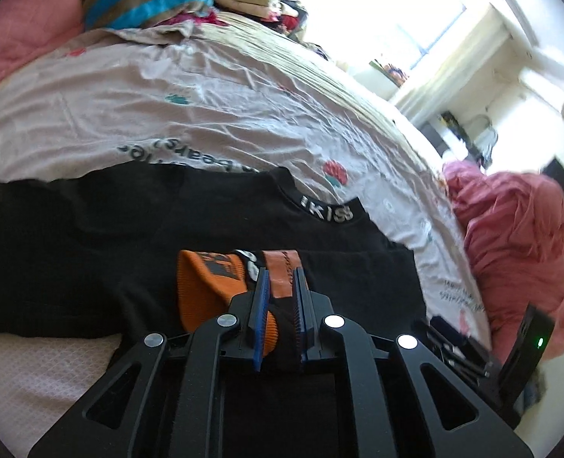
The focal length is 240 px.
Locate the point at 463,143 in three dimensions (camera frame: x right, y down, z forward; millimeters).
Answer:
(2252, -1022, 2145)

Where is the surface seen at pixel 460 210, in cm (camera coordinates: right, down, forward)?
(73.9, -6.9, 77.4)

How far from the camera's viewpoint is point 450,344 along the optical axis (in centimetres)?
17.1

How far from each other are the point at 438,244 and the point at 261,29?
140.8 centimetres

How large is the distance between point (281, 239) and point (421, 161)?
1.014 meters

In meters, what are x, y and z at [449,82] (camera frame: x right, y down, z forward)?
(2.068, -1.776, 1.937)

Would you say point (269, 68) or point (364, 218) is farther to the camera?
point (269, 68)

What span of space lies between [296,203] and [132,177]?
0.189 m

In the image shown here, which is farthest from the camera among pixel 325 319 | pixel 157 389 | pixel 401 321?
pixel 401 321

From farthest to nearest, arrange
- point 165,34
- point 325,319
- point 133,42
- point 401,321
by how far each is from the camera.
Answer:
point 165,34 > point 133,42 > point 401,321 > point 325,319

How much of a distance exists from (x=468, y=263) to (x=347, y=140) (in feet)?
1.904

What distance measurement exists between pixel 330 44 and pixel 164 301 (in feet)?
9.465

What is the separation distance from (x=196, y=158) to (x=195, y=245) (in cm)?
11.9

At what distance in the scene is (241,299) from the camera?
0.095 m

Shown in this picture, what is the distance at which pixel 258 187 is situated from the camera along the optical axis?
0.869ft

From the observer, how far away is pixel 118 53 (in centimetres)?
26.8

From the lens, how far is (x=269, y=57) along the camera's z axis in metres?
0.675

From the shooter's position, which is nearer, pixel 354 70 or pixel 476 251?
pixel 476 251

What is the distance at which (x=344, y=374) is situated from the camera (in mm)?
56

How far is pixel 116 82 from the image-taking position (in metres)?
0.239

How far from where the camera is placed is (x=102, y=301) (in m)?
0.116

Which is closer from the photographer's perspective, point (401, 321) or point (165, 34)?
point (401, 321)

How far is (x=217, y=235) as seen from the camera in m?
0.207
